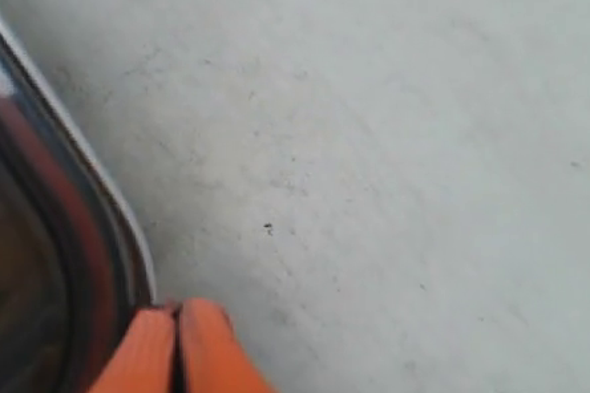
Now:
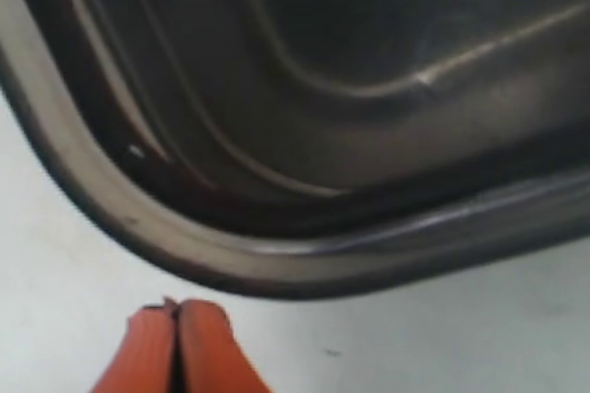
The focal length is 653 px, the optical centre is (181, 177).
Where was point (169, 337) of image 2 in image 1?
on the gripper
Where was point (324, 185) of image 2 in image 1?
out of view
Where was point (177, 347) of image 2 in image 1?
on the gripper
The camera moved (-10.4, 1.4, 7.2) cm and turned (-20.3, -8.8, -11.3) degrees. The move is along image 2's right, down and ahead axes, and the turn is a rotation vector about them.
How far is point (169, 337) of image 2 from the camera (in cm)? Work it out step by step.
Match in image 1: it moves with the camera, so can't triangulate
Depth by eye ≈ 10.0 cm
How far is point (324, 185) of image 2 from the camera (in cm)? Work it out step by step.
Match in image 1: out of view, so can't triangulate
Depth by eye ≈ 17.2 cm
